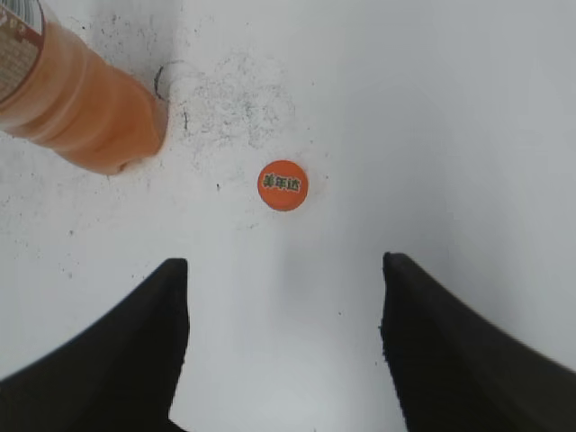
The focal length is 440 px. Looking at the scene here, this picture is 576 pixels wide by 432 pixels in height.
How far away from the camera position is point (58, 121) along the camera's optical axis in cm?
19.7

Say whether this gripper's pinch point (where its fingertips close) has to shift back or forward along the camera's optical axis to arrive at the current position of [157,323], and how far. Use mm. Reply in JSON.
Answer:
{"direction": "back", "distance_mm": 27}

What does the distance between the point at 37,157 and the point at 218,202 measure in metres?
0.12

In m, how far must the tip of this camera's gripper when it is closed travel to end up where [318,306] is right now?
0.14

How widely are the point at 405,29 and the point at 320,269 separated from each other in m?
0.15

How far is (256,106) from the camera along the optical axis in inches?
10.75

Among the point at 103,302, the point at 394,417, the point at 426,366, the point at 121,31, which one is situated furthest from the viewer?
the point at 121,31

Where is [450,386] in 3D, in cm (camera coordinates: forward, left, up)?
(7.5, -2.7, -3.1)

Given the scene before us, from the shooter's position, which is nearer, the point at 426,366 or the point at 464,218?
the point at 426,366

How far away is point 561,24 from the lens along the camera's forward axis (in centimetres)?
25.7

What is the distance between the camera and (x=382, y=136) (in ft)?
0.85

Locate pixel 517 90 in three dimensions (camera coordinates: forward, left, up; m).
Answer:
(0.255, -0.129, 0.062)

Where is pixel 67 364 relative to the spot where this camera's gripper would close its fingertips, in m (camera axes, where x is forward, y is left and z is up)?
(-0.049, 0.035, -0.001)

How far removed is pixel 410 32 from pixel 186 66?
0.14 m

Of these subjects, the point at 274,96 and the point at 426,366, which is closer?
the point at 426,366

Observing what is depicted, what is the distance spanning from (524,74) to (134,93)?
0.722 ft

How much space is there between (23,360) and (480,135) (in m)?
0.30

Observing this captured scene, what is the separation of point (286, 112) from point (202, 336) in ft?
0.47

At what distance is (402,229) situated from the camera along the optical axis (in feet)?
0.82

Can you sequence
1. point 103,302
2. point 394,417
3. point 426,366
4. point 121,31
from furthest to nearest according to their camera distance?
point 121,31 > point 103,302 > point 394,417 > point 426,366

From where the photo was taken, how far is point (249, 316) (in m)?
0.26

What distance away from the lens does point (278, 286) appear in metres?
0.26

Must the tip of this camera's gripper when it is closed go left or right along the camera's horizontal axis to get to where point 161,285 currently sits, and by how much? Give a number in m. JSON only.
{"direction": "left", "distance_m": 0.028}

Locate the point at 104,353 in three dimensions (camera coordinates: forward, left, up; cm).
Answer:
(7.6, 3.2, -2.6)

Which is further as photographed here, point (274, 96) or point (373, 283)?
point (274, 96)

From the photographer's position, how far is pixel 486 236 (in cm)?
24.5

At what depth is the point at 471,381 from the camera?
0.219 ft
